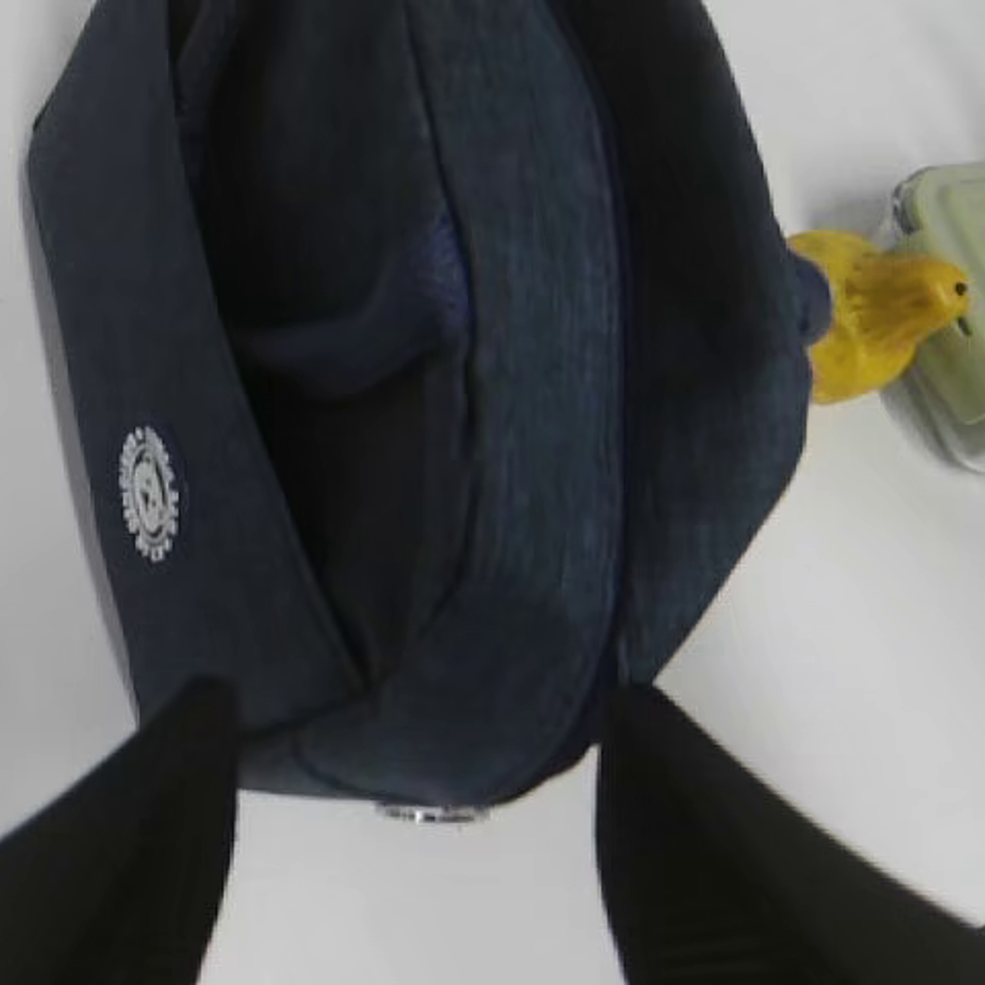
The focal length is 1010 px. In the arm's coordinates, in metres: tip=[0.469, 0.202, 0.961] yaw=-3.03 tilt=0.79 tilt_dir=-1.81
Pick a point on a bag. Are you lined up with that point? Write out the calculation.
Bag: at (423, 370)
Going straight down, the gripper lands at: (182, 808)
Gap right in the image ≈ 0.015 m
Gap up in the image ≈ 0.071 m
Image right, in the arm's axes = (cos(yaw), sin(yaw)) = (cos(-3.03), sin(-3.03)) = (-0.994, -0.111)
Image up, in the arm's axes = (-sin(yaw), cos(yaw)) = (0.111, -0.994)
Move = gap right × image right + gap up × image up = 0.015 × (-0.994, -0.111) + 0.071 × (0.111, -0.994) = (-0.007, -0.072) m
New position = tip + move = (0.469, 0.202) + (-0.007, -0.072) = (0.462, 0.130) m
Length of the move = √((-0.007)² + (-0.072)²) = 0.072 m
Lined up (within 0.02 m)? 0.072 ≥ 0.02, so no
